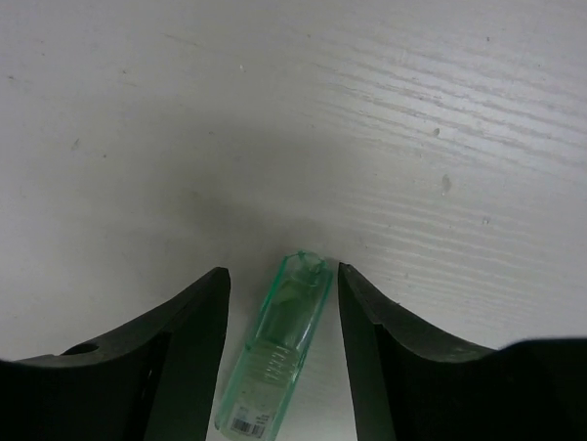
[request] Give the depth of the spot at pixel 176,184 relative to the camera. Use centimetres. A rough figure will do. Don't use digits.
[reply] fifteen centimetres
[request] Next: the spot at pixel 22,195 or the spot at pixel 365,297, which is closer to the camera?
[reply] the spot at pixel 365,297
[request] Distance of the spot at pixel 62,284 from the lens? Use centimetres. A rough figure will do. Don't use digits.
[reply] sixteen centimetres
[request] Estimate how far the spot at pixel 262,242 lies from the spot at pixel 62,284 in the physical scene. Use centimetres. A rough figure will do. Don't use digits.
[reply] nine centimetres
